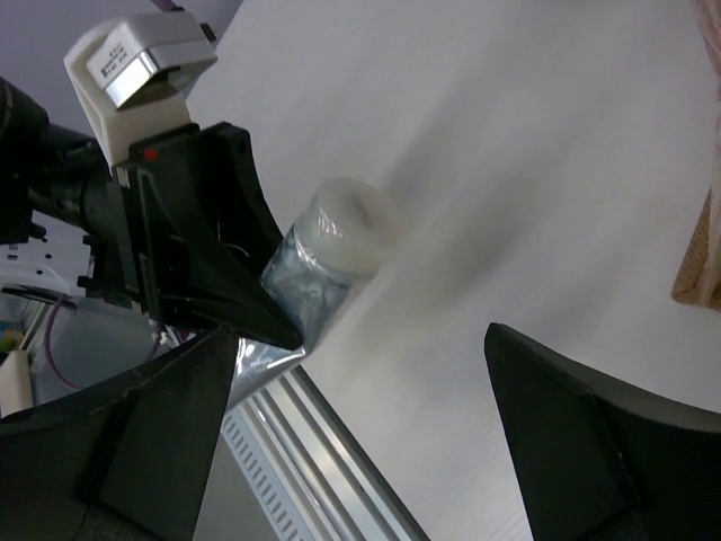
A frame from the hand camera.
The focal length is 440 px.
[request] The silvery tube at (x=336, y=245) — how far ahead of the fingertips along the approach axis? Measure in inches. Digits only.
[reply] 2.3
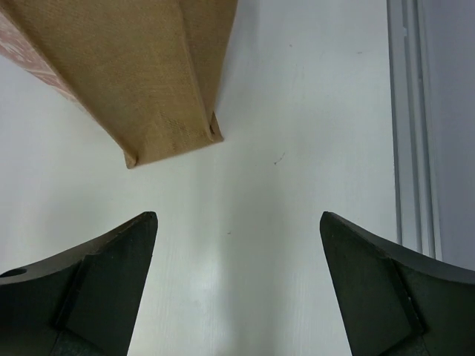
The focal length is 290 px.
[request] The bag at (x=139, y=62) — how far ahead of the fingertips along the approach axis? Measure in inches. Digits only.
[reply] 6.5
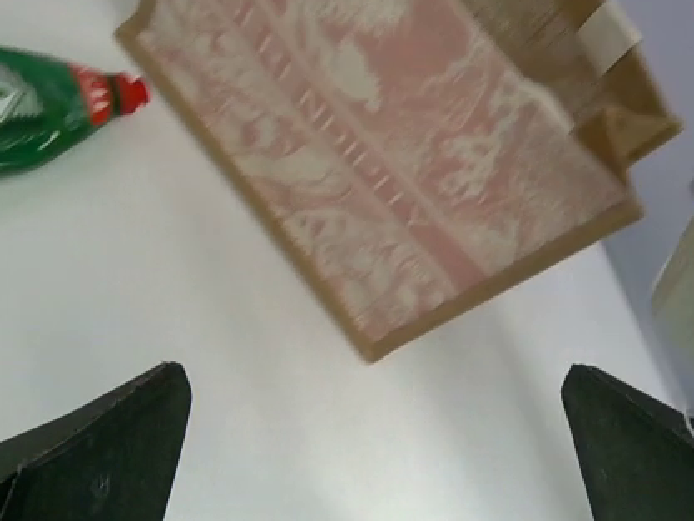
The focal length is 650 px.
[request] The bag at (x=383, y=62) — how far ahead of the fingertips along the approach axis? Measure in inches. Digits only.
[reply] 10.8
